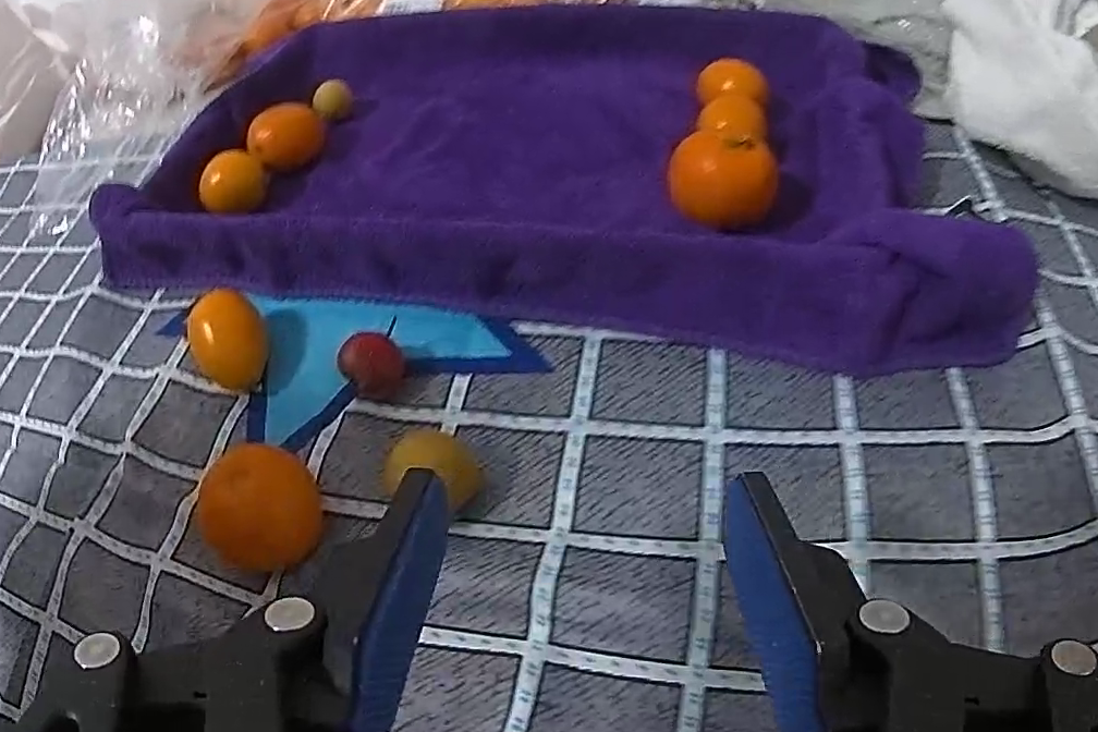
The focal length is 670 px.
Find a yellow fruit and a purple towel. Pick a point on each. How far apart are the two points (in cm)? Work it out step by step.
Yellow fruit: pixel (434, 451), depth: about 18.8 cm
Purple towel: pixel (493, 175), depth: about 30.3 cm
Gap in the image plane: about 10.3 cm
Depth gap = 30.3 - 18.8 = 11.5 cm
Straight-line distance = sqrt(gap in the image plane^2 + depth gap^2) = sqrt(10.3^2 + 11.5^2) = 15.4 cm
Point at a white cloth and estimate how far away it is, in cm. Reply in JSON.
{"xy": [1050, 83], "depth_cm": 24.1}
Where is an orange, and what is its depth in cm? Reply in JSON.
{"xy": [257, 500], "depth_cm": 17.1}
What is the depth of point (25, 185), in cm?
36.8
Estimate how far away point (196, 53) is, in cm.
39.0
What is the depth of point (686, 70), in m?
0.353
